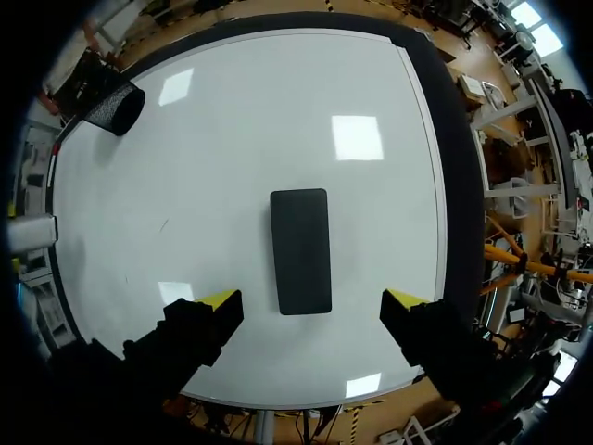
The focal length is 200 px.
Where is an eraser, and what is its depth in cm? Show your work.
Pixel: (301, 251)
Edge pixels: (274, 253), (329, 250)
Apparent size = sqrt((329 - 274)^2 + (253 - 250)^2) = 55 px
True size: about 4.5 cm
Depth = focal length * true size / apparent size = 200 * 4.5 / 55 = 16.4 cm
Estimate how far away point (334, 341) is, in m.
0.205
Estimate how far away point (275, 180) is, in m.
0.192
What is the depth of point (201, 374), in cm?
20.0
